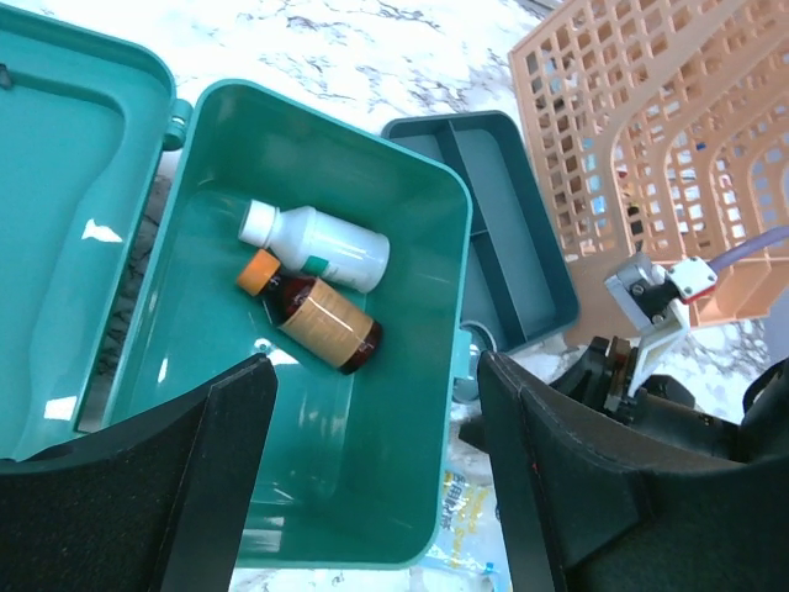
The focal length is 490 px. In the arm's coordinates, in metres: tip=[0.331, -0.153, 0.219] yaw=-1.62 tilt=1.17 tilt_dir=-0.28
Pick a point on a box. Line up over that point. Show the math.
Box: pixel (359, 482)
Where the gripper would land: (242, 395)
Error right in the picture ≈ 0.072 m
Error up in the picture ≈ -0.057 m
Picture right, in the arm's axes = (cos(yaw), sin(yaw)) = (cos(-1.62), sin(-1.62)) = (-0.049, -0.999)
Picture up, in the arm's axes = (-sin(yaw), cos(yaw)) = (0.999, -0.049)
Move = error right * picture right + error up * picture up = 0.072 * (-0.049, -0.999) + (-0.057) * (0.999, -0.049) = (-0.060, -0.069) m
Target = tip + move = (0.331, -0.153) + (-0.060, -0.069) = (0.271, -0.222) m
Distance to move = sqrt((-0.060)^2 + (-0.069)^2) = 0.091 m
Already lined up (within 0.02 m)? 0.091 >= 0.02, so no
